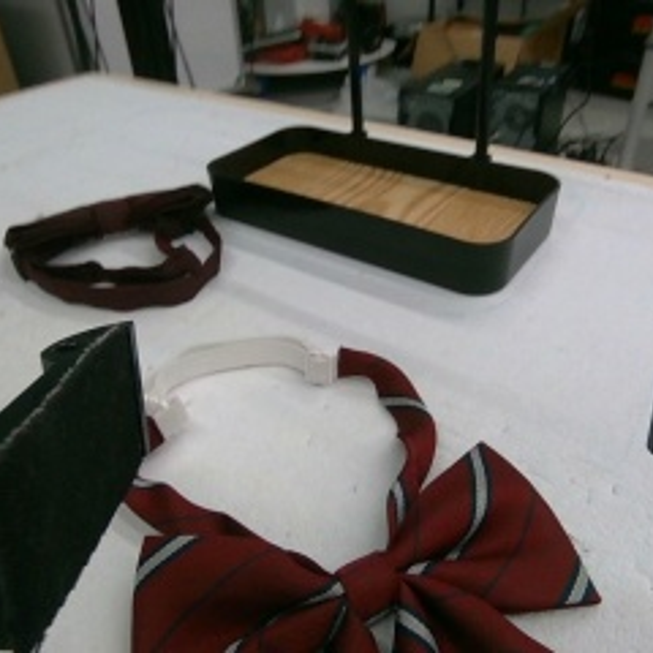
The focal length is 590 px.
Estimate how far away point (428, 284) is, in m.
0.301
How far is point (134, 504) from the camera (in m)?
0.195
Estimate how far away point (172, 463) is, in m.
0.218
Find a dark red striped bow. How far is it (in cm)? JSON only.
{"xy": [477, 561], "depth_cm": 17.0}
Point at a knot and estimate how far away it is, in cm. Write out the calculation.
Location: (368, 578)
Edge pixels: (348, 595), (398, 574)
Size in the image = sqrt((398 - 348)^2 + (595 - 574)^2) = 54 px
Physical size: about 1.5 cm
Depth = focal length * physical size / size in the image = 590 * 1.5 / 54 = 16.4 cm
